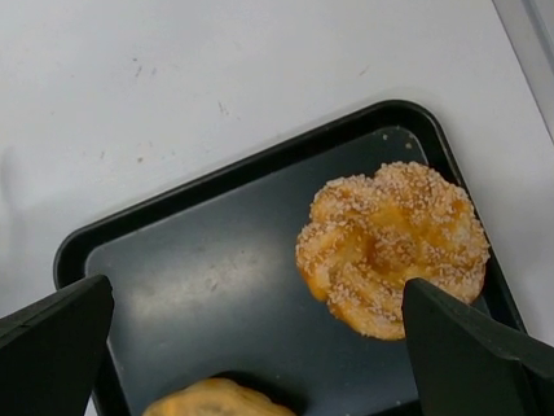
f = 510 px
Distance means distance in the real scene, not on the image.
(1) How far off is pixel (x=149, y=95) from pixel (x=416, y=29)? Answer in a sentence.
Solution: That's roughly 23.2 centimeters.
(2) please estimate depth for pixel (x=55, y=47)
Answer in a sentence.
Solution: I'd estimate 47.1 centimeters.
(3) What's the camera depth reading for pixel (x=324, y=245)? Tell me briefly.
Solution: 33.2 centimeters.
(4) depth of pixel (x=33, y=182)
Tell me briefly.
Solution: 46.7 centimeters, roughly.
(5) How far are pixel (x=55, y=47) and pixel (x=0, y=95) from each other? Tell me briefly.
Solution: approx 7.1 centimeters
